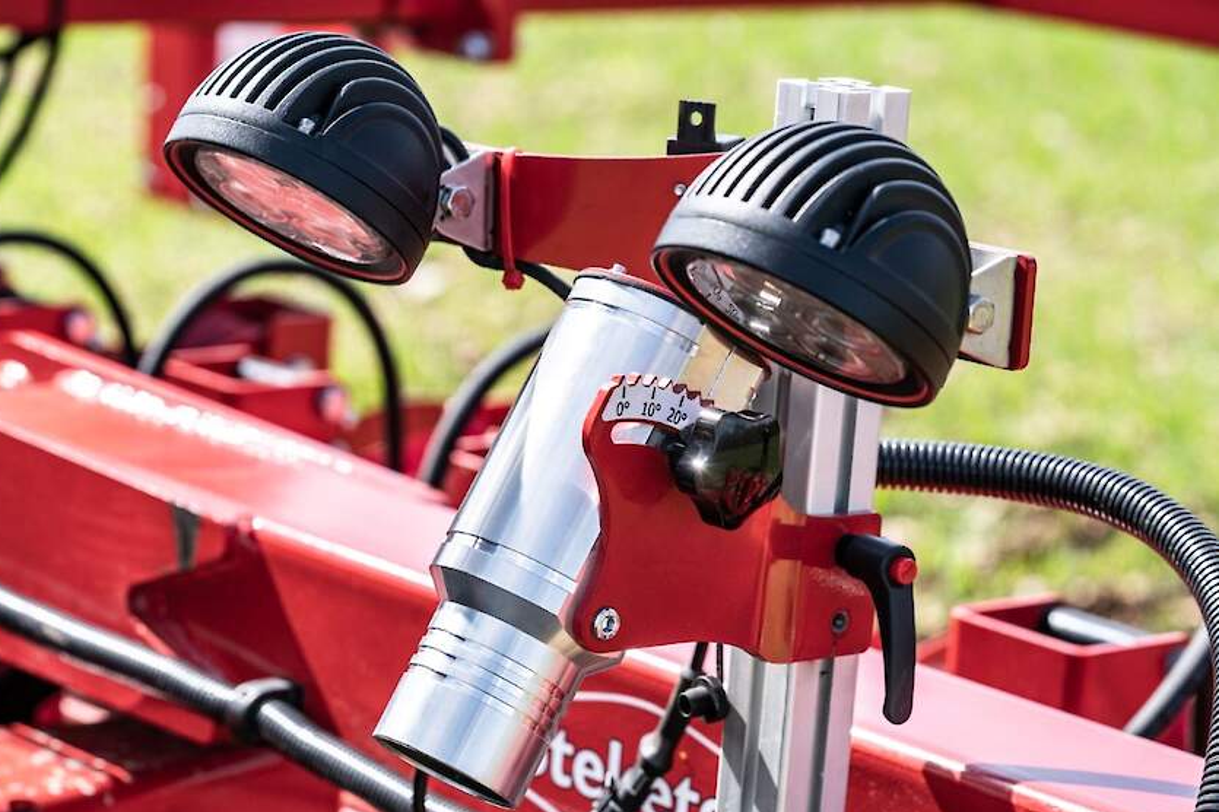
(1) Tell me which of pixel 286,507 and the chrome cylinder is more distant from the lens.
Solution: pixel 286,507
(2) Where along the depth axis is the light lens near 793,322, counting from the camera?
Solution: around 1.21 metres
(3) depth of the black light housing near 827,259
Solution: around 1.14 metres
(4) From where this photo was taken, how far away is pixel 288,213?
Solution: around 1.33 metres
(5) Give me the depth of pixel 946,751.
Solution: around 1.45 metres
